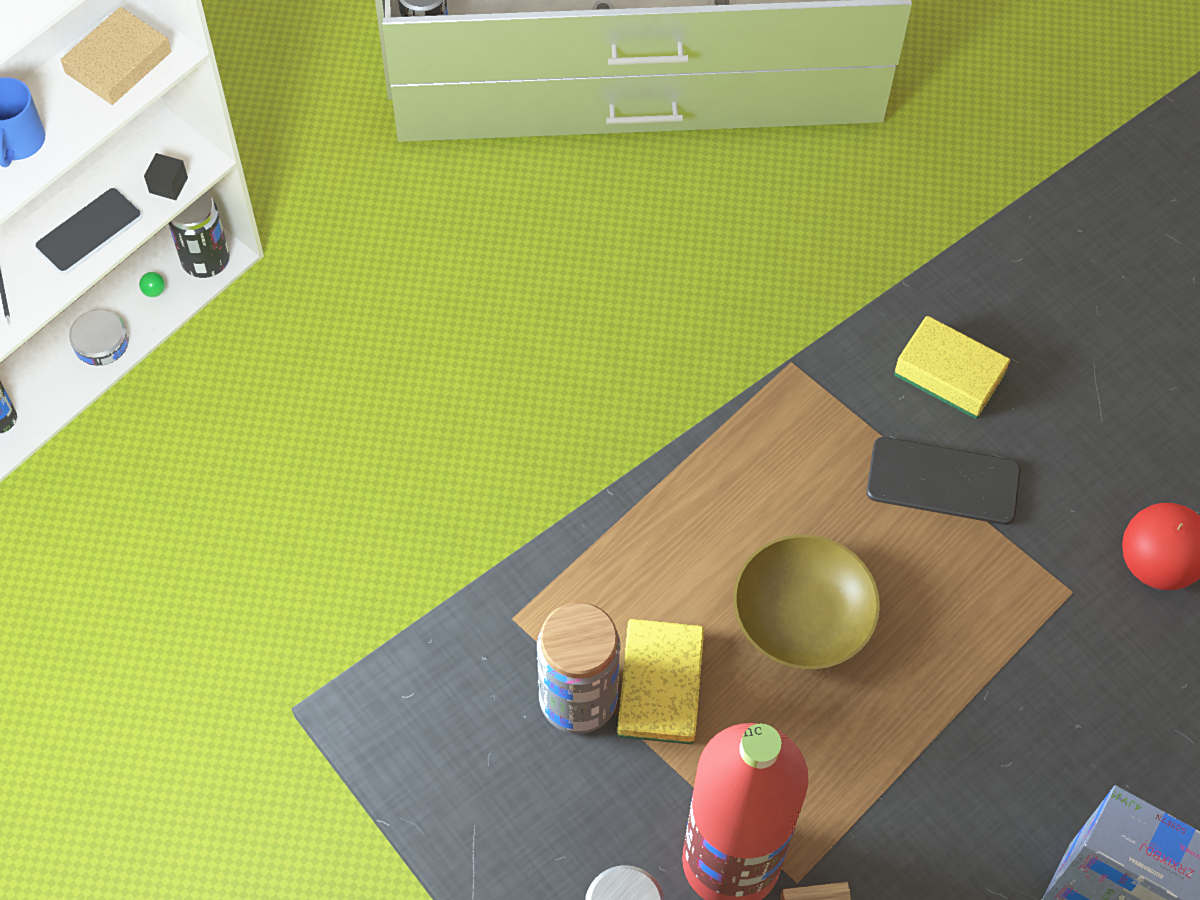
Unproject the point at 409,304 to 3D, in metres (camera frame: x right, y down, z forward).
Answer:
(-0.297, -0.227, 3.096)

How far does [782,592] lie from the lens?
1.890 metres

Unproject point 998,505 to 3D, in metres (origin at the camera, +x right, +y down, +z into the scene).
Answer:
(0.388, 0.054, 1.932)

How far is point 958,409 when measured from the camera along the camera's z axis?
198.9 cm

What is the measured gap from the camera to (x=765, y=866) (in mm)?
1649

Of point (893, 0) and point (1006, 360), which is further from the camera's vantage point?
point (893, 0)

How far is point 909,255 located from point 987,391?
1219 millimetres

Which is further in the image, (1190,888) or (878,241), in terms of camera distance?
(878,241)

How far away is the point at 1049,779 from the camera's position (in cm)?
181.2

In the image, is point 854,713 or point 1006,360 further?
point 1006,360

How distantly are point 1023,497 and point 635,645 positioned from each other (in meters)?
0.419

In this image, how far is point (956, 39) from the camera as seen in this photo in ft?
11.012

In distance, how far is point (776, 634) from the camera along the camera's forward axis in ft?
6.134

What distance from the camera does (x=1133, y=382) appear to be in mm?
2009

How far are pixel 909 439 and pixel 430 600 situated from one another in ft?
3.512

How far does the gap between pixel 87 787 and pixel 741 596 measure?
1.243 meters

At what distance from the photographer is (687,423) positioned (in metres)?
3.004
